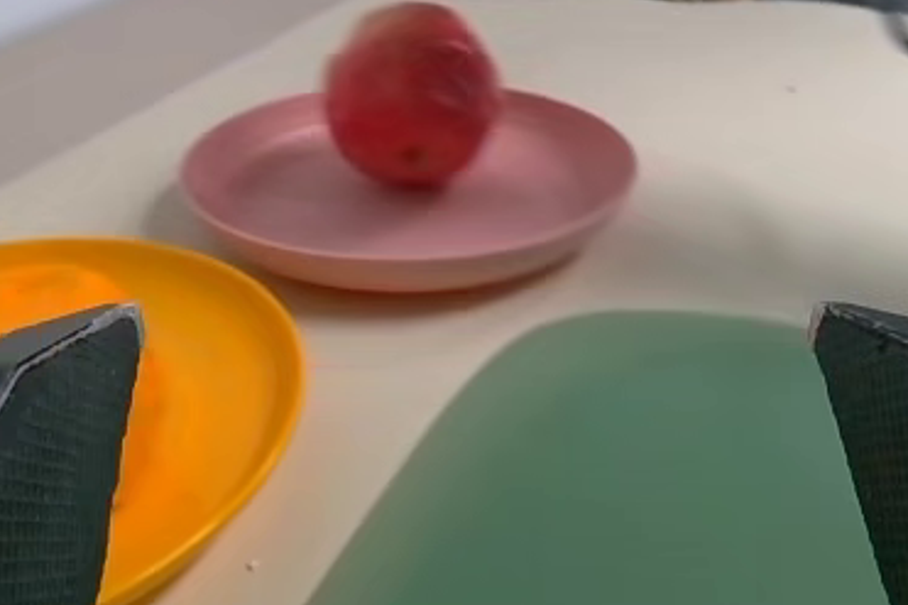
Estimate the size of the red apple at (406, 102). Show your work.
Real span: about 7.7 cm
Opposite edges: (357, 171), (465, 23)
Span in pixels = sqrt((465 - 357)^2 + (171 - 23)^2) = 183 px
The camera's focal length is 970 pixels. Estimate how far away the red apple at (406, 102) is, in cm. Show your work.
Depth = focal length * real span / span in pixels = 970 * 7.7 / 183 = 40.8 cm
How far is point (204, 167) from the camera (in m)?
0.424
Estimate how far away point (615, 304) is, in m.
0.347
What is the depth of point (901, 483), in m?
0.084
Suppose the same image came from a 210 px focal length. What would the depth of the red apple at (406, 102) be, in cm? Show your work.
Depth = focal length * real span / span in pixels = 210 * 7.7 / 183 = 8.8 cm
